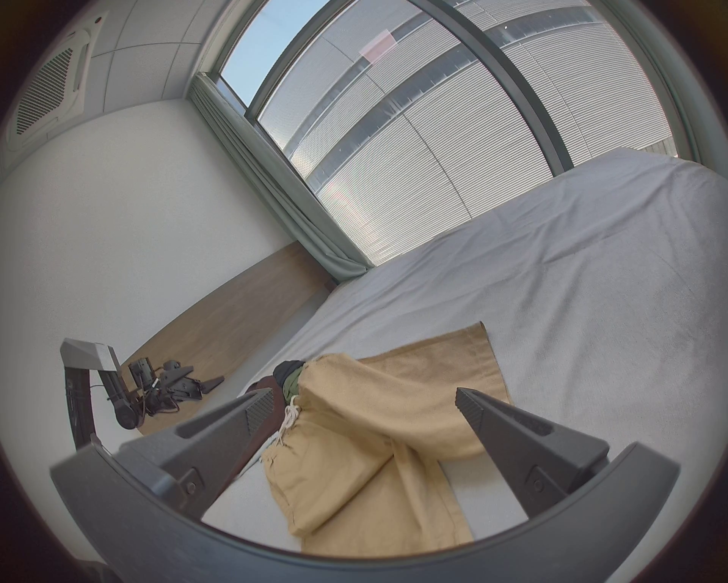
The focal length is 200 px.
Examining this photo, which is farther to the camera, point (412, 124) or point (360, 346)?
point (412, 124)

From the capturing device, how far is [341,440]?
10.45 inches

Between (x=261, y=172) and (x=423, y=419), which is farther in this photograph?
(x=261, y=172)

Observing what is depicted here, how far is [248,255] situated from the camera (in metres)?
1.14

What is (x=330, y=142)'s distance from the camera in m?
1.06

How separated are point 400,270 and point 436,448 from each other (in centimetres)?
77.8

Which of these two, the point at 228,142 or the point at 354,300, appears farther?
the point at 228,142

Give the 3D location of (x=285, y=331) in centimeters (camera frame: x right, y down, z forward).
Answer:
(-46.1, 23.3, 111.5)

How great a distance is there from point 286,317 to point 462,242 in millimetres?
1026

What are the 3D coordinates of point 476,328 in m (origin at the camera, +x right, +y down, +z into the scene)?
(0.191, 0.061, 0.299)

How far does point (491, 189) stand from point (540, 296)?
913mm

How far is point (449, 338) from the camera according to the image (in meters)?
0.33

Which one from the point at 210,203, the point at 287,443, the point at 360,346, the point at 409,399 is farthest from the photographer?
the point at 210,203

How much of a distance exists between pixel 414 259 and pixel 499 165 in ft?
2.29

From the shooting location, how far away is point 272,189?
3.915 ft

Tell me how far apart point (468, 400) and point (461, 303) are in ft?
1.19

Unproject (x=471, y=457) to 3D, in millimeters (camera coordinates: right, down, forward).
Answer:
(101, 153, 133)

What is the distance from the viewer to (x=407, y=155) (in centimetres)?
95.0

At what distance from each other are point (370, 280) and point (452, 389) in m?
0.85

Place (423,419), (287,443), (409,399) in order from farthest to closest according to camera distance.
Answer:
1. (287,443)
2. (409,399)
3. (423,419)

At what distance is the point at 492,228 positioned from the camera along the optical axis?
24.12 inches

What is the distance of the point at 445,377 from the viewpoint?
266 mm

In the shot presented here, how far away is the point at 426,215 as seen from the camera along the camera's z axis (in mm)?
1084
